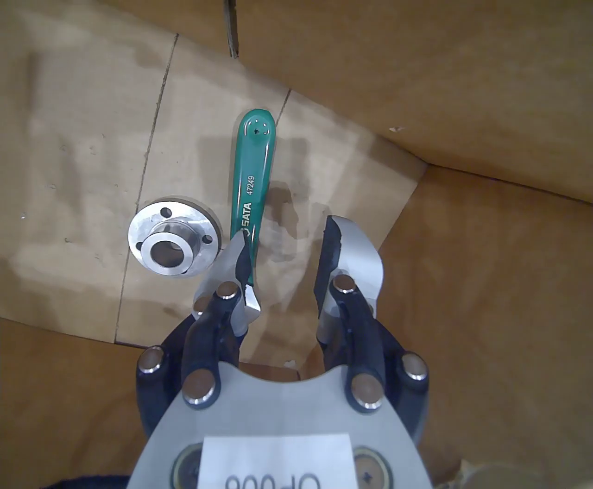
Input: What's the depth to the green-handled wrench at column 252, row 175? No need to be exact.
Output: about 0.13m
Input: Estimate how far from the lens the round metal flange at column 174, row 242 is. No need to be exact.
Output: about 0.13m
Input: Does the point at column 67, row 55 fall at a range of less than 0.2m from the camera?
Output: yes
